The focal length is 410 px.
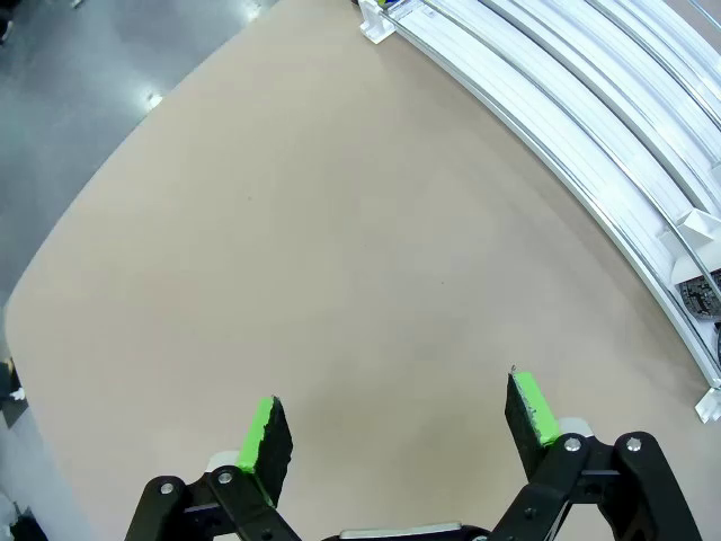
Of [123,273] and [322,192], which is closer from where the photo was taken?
[322,192]

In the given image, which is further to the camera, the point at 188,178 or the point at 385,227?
the point at 188,178

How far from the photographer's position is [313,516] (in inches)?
9.58

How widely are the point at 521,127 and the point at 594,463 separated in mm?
215

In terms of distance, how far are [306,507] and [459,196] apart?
9.01 inches

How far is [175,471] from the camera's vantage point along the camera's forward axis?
0.877 ft

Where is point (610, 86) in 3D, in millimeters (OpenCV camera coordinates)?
(176, -133, 227)

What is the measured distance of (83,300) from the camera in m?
0.301

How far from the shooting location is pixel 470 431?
231 mm

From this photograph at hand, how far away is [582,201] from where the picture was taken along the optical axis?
8.99 inches

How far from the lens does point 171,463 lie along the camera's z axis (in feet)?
0.880

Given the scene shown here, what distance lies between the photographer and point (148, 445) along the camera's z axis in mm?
274

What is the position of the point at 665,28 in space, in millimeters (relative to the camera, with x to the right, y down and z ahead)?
(250, -201, 218)

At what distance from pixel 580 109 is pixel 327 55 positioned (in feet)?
0.613

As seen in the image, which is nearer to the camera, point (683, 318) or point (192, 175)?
point (683, 318)

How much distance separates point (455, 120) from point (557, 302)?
134 millimetres

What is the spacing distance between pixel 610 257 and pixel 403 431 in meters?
0.169

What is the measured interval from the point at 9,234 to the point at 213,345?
2.129 metres

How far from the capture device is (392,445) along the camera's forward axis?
23.9 centimetres

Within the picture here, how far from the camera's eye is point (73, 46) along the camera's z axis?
1.636 m

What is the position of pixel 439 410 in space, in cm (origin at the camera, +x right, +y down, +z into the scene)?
(4.9, 8.2, 23.6)
